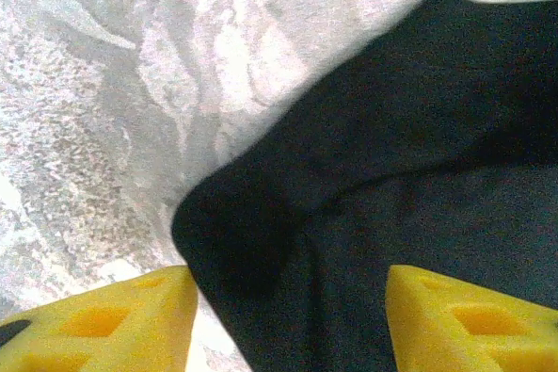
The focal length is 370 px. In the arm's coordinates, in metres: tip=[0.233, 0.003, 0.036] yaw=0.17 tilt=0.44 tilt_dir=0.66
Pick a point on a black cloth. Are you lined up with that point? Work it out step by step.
Black cloth: at (430, 155)
Where the gripper would land: (267, 252)
Gap right in the picture ≈ 0.057 m
Gap up in the picture ≈ 0.024 m
Picture right, in the arm's axes = (cos(yaw), sin(yaw)) = (cos(0.17), sin(0.17)) = (0.986, 0.169)
Picture up, in the arm's axes = (-sin(yaw), cos(yaw)) = (-0.169, 0.986)
Move = gap right × picture right + gap up × picture up = 0.057 × (0.986, 0.169) + 0.024 × (-0.169, 0.986) = (0.052, 0.033) m
Goal = tip + move = (0.233, 0.003) + (0.052, 0.033) = (0.285, 0.036) m
Length of the move = √(0.052² + 0.033²) = 0.062 m
Lined up (within 0.02 m)? 0.062 ≥ 0.02, so no
